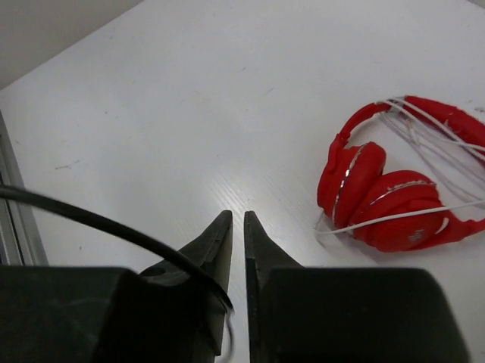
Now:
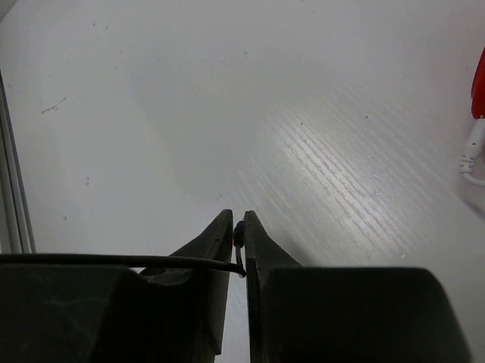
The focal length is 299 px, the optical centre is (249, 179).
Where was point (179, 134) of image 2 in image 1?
[174, 198]
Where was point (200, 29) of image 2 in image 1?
[189, 135]
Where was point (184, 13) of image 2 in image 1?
[178, 122]
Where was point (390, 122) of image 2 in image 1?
[289, 203]
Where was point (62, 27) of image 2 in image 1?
[75, 107]
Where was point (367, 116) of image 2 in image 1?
[279, 199]
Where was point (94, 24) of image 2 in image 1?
[105, 112]
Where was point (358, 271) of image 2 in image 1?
on the gripper
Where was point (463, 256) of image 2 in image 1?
[315, 264]
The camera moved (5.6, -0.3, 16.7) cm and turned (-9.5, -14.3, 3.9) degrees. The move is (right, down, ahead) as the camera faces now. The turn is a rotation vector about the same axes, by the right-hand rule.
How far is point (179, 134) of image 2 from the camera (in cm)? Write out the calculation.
Same point in image 1: (174, 198)
Lens distortion: small
Corrected for the turn = (174, 198) rotated by (9.5, 14.3, -3.9) degrees = (250, 151)
Disparity in x = 250 − 179 = 71 px
Pixels from centre = 250 − 249 = 1 px
Depth = (focal length × move right − pixels from centre × move ahead) ÷ disparity = (299 × 5.6 − 1 × 16.7) ÷ 71 = (1674.4 − 16.7) ÷ 71 = 1657.7 ÷ 71 = 23.3 cm
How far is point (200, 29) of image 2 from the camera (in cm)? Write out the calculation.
Same point in image 1: (189, 135)
Lens distortion: small
Corrected for the turn = (189, 135) rotated by (9.5, 14.3, -3.9) degrees = (259, 86)
Disparity in x = 259 − 200 = 59 px
Pixels from centre = 259 − 249 = 10 px
Depth = (focal length × move right − pixels from centre × move ahead) ÷ disparity = (299 × 5.6 − 10 × 16.7) ÷ 59 = (1674.4 − 167) ÷ 59 = 1507.4 ÷ 59 = 25.5 cm
